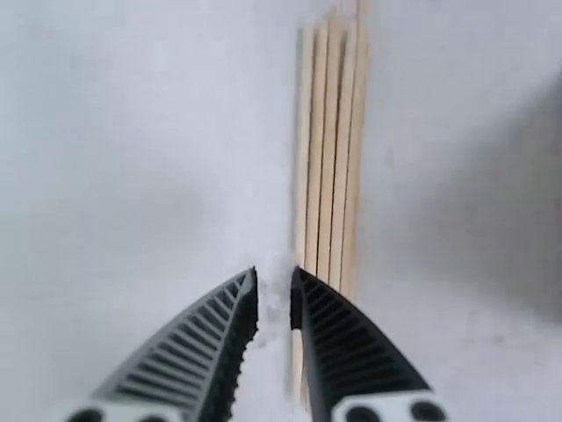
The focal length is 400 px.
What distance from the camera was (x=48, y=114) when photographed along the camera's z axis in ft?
0.625

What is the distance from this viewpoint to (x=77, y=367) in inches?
8.29

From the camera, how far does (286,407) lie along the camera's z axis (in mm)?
204

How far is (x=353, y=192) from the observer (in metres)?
0.178

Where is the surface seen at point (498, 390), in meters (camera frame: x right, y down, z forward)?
(0.104, 0.085, 0.184)

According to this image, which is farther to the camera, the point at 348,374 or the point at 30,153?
the point at 30,153

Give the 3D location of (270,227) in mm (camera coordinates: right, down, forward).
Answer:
(-1, 9, 186)

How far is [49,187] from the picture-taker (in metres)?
0.195

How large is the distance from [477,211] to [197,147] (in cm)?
12.8

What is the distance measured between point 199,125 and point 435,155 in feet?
0.346

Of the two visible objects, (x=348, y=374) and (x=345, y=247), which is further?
(x=345, y=247)

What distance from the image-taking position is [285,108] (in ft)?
0.581

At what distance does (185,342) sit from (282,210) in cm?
9.4

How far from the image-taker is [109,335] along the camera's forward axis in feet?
0.668

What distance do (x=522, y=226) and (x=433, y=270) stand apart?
4.2cm

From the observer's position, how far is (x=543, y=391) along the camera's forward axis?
0.597 ft

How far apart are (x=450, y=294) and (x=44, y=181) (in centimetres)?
19.8

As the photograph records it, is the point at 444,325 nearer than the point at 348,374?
No

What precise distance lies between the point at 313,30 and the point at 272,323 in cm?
13.7

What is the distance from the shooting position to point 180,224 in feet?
0.624

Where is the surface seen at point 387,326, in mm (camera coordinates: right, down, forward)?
(53, 55, 186)
